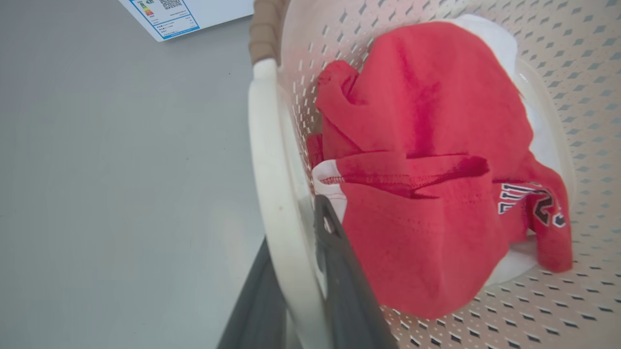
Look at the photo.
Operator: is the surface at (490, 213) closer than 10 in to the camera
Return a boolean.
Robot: True
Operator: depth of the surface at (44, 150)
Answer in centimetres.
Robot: About 22.2 cm.
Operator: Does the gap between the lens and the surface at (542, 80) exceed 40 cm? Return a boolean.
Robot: False
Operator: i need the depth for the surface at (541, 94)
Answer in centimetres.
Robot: About 20.4 cm.
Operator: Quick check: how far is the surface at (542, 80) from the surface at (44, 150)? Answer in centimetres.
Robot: About 48.1 cm.
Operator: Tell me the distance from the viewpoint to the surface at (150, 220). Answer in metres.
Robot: About 0.222 m.
